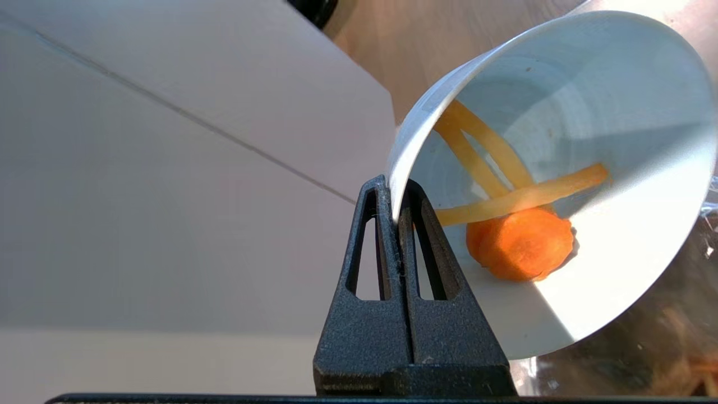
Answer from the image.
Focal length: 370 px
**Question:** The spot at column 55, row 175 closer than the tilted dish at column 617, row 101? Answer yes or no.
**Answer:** No

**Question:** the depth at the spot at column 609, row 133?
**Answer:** 148 millimeters

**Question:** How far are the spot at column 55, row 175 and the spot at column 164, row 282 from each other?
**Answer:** 110 millimeters

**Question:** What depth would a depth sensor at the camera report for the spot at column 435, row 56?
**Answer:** 890 millimeters

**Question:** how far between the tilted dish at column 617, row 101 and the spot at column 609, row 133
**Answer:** 16 millimeters

